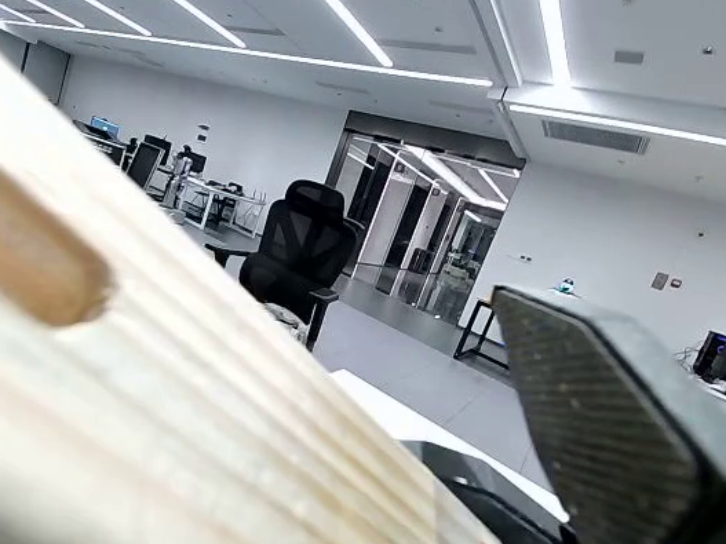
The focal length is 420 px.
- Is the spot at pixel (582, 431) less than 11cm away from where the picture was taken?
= yes
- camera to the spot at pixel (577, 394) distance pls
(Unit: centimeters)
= 6.4
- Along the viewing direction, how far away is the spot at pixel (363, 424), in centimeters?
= 6.3
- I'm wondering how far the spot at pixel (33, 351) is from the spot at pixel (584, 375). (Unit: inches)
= 2.7
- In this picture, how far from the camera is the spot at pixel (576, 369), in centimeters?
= 6.5
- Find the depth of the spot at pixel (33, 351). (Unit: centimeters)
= 3.1
